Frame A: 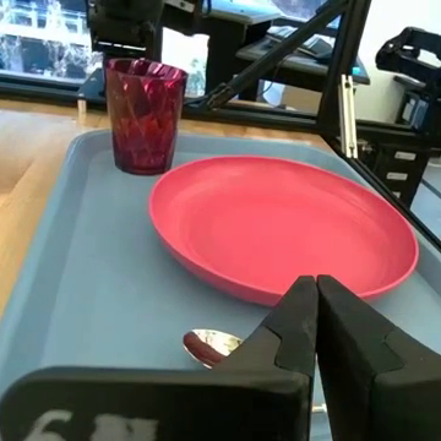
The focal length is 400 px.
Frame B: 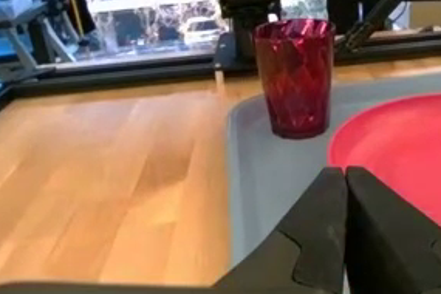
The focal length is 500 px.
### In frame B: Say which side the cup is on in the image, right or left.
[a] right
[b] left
[a]

